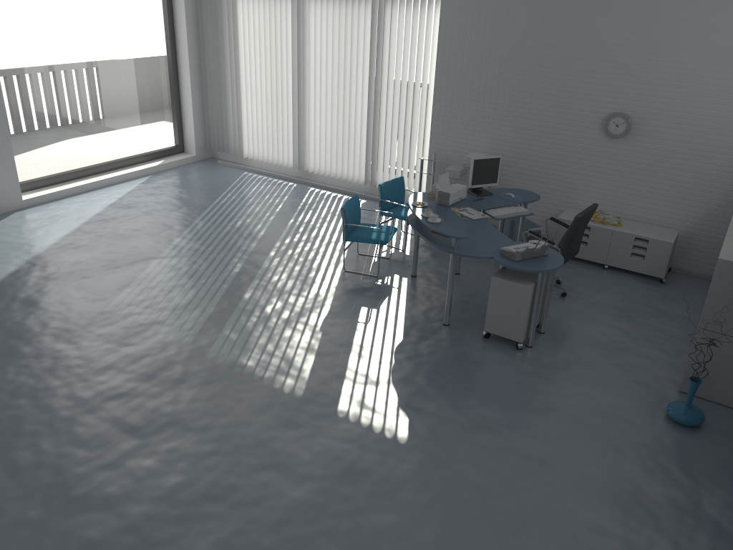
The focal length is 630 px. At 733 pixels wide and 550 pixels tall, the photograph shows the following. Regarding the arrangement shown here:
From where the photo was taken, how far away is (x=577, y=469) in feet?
13.6

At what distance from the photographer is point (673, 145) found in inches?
266

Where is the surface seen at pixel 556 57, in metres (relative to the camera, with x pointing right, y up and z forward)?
(2.12, 2.42, 7.08)

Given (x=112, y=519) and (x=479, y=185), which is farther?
(x=479, y=185)

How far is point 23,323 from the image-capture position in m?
5.56

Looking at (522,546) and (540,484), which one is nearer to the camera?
(522,546)

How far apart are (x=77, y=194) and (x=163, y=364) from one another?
4.75 meters

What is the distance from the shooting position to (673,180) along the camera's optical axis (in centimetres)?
687

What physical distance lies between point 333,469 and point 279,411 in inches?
28.1

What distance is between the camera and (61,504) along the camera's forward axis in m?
3.71

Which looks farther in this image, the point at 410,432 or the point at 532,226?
the point at 532,226

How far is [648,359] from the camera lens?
5.42m

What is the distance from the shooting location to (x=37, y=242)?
7192 mm

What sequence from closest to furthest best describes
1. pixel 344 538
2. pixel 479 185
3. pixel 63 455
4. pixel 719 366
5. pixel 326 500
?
1. pixel 344 538
2. pixel 326 500
3. pixel 63 455
4. pixel 719 366
5. pixel 479 185

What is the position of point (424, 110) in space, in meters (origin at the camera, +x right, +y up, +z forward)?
(0.76, 2.16, 8.33)

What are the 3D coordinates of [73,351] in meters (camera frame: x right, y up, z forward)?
(-2.39, -0.63, 5.18)

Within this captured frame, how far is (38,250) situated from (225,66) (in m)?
4.27

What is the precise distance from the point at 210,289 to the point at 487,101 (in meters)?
4.00

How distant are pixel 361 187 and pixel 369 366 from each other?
4.67 metres

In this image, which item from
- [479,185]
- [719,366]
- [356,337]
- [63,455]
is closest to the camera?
[63,455]

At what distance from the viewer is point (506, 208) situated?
6683 mm

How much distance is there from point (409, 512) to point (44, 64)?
24.9 ft

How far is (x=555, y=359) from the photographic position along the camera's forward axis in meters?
5.37
